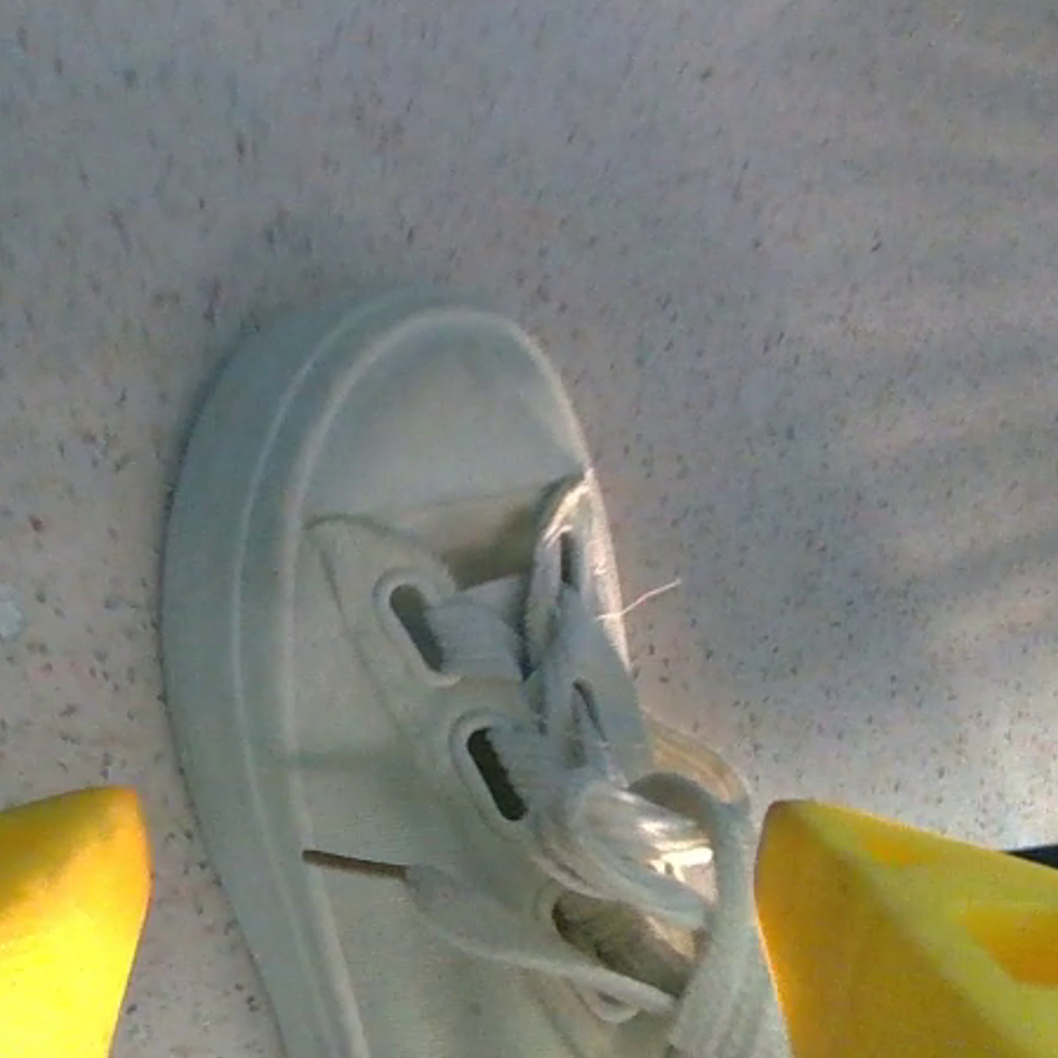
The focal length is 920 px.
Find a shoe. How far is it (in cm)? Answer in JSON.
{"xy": [488, 875], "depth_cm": 16.8}
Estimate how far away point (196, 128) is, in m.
0.22
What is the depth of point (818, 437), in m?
0.33
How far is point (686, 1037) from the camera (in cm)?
13.8
